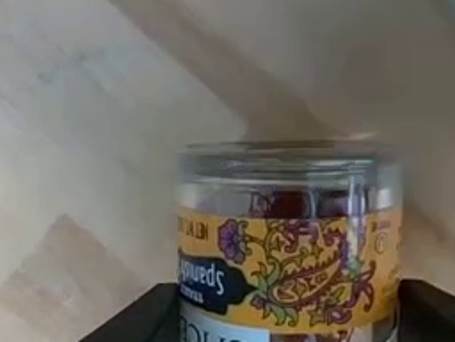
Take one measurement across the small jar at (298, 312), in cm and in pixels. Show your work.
Physical size ≈ 3.6 cm
Endpoints: (182, 312), (395, 312)
Size in the image = 395 - 182 = 213 px
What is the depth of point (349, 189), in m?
0.088
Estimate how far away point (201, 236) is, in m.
0.093
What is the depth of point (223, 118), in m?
0.124
